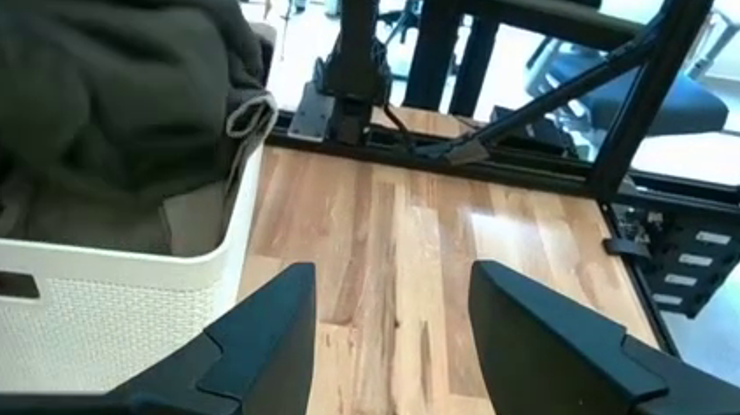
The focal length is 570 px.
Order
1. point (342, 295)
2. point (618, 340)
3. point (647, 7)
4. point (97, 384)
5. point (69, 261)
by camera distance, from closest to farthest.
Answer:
point (618, 340) → point (69, 261) → point (97, 384) → point (342, 295) → point (647, 7)

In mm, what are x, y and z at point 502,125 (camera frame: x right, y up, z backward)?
(181, 114, -796)

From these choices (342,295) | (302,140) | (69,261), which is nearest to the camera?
(69,261)

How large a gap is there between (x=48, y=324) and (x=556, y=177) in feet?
2.312

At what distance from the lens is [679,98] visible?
1.986 m

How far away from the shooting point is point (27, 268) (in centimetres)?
29.8

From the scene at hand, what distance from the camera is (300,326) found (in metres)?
0.088

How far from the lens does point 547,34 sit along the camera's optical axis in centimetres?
101.1

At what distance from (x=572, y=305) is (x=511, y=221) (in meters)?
0.702

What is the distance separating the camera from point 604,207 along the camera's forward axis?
0.833 meters

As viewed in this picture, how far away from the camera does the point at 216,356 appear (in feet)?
0.225

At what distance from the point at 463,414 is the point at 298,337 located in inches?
18.65

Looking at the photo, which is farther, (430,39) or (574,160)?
(430,39)

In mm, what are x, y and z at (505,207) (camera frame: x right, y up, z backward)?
(184, 0, -793)

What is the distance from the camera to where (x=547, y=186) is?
839mm

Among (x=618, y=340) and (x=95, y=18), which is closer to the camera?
(x=618, y=340)

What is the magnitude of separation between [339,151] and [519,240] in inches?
10.99

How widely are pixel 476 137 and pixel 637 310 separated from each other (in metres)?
0.300

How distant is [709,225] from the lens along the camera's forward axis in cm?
84.9

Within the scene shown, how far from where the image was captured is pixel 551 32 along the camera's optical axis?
39.52 inches

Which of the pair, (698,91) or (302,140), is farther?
(698,91)

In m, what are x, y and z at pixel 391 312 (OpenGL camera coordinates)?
(0.022, -0.110, -0.602)

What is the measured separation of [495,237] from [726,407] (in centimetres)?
68.7
